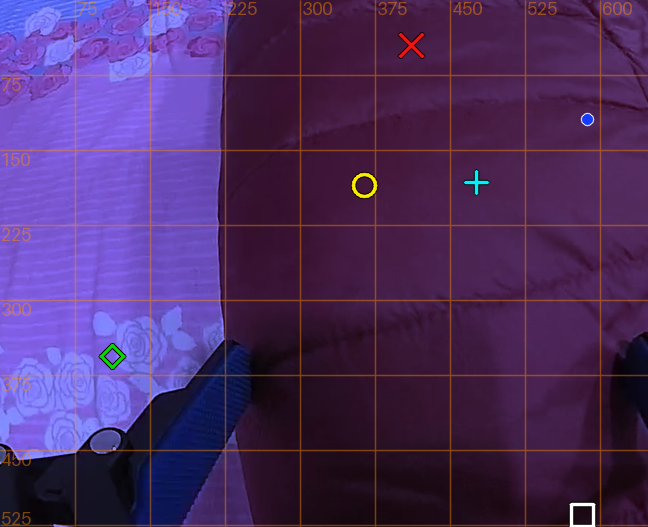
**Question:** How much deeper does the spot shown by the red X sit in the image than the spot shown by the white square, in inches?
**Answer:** about 1.9 inches

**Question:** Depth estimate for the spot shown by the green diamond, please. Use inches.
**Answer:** about 7.6 inches

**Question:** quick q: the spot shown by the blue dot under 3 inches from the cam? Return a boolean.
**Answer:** false

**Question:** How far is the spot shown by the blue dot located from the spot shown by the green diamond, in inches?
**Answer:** about 8.3 inches

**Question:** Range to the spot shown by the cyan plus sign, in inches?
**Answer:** about 4.8 inches

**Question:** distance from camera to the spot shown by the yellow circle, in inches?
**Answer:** about 4.9 inches

